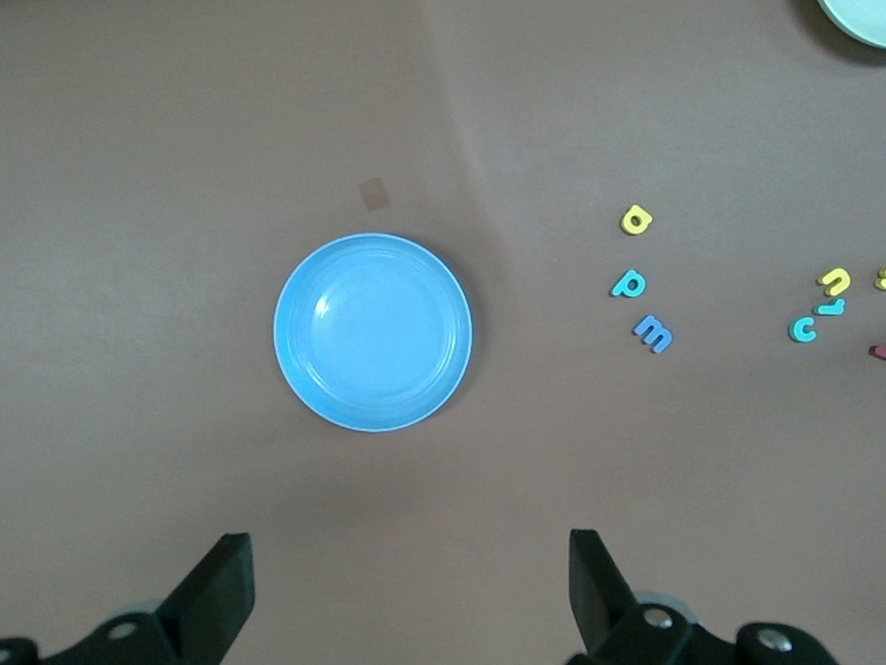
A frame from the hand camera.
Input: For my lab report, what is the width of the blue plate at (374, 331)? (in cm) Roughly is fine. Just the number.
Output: 20
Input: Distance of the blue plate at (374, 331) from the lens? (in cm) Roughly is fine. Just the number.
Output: 55
